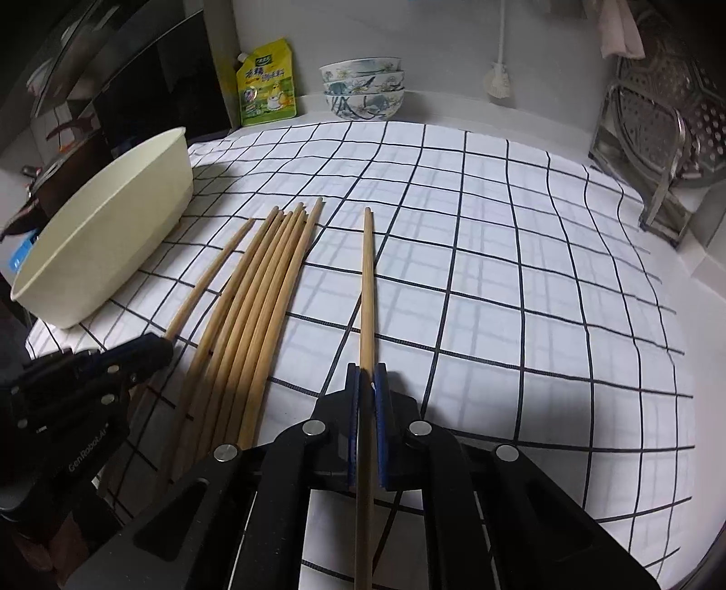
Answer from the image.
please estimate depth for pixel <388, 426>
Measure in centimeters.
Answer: 8 centimeters
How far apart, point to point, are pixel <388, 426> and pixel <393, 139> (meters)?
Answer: 0.30 meters
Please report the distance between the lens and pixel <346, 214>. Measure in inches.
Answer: 8 inches
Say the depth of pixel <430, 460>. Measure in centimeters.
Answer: 6 centimeters
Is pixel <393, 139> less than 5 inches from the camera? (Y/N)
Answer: N
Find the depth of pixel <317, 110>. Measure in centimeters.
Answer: 42 centimeters
